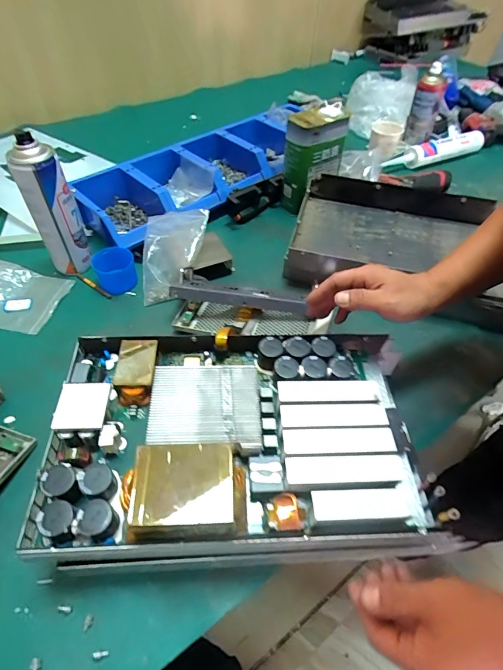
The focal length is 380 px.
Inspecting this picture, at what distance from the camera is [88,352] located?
1.509 feet

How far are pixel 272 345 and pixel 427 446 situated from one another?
0.249m

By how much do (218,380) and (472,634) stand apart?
0.289 meters

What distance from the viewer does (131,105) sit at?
123.9cm

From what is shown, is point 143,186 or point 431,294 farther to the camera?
point 143,186

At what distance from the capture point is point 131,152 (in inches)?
59.41

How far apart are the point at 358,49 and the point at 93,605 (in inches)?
79.06

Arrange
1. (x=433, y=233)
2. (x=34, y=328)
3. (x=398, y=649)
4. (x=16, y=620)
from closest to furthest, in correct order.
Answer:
(x=398, y=649) < (x=16, y=620) < (x=34, y=328) < (x=433, y=233)

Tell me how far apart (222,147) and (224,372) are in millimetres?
652

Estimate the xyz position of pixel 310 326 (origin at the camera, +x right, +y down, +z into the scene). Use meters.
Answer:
(0.084, -0.012, 0.542)

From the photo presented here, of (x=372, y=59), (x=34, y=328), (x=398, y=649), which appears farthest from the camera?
(x=372, y=59)

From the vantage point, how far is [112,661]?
1.104 ft

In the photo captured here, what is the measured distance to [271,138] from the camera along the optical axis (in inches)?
36.30

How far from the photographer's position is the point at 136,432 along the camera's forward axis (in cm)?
40.7

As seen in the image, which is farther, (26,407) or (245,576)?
(26,407)

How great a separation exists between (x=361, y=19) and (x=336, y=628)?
2.130 m

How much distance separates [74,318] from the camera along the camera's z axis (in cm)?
60.2

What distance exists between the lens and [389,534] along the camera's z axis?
32.9cm

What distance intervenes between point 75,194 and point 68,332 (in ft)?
0.885

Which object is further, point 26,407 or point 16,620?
point 26,407

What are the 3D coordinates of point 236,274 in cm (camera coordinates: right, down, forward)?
(-2.9, -11.7, 73.8)

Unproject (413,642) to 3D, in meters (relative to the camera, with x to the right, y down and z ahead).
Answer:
(0.120, 0.228, 0.283)

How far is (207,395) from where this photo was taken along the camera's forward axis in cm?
40.2
